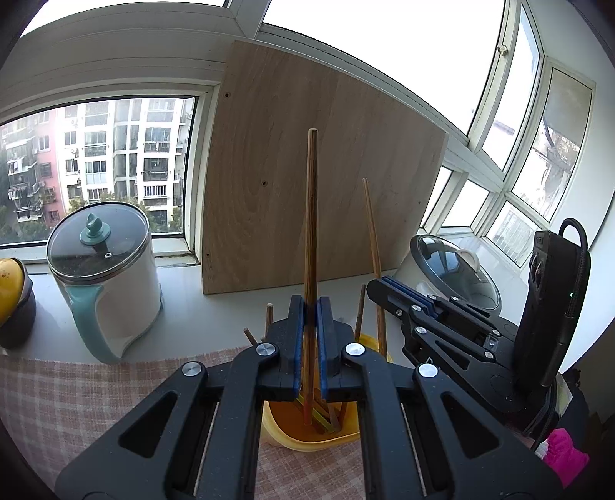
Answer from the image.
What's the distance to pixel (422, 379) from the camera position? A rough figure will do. 0.06 m
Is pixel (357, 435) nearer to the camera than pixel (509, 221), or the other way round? pixel (357, 435)
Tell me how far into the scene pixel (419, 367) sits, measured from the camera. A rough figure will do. 0.07 m
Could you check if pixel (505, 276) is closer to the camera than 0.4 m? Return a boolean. false
